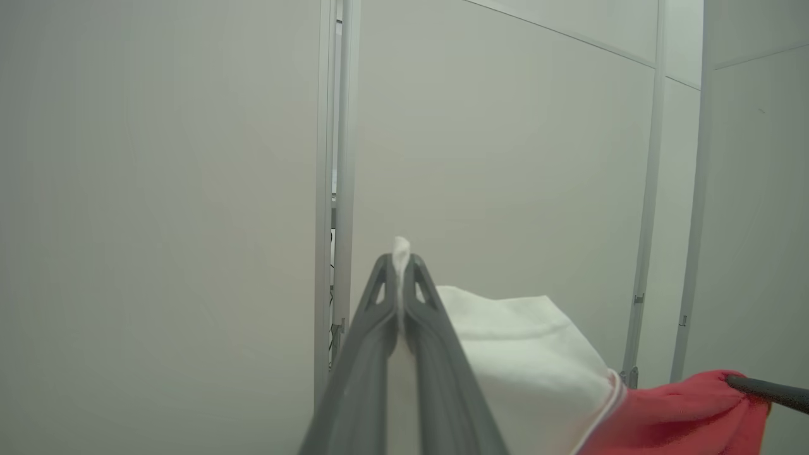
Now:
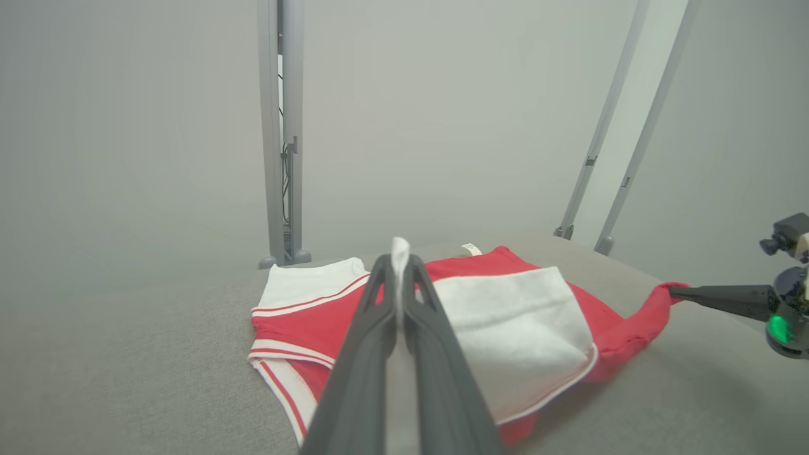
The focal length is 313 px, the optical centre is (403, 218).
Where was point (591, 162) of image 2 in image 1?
[639, 299]
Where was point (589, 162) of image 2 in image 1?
[637, 299]
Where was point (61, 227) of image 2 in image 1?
[122, 422]
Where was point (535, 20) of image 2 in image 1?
[553, 185]
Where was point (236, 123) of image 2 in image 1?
[289, 311]
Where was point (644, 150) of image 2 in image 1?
[694, 287]
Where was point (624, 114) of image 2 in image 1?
[662, 250]
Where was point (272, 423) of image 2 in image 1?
out of view
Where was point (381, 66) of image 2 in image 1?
[418, 244]
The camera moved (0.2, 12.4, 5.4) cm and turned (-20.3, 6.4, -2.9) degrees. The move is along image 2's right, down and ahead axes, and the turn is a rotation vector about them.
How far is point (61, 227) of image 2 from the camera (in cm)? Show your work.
In image 1: (122, 422)
Lens distortion: too large to triangulate
Depth by eye ≈ 48.4 cm
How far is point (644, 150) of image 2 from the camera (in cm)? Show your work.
In image 1: (694, 287)
Lens distortion: too large to triangulate
Depth by eye ≈ 99.1 cm
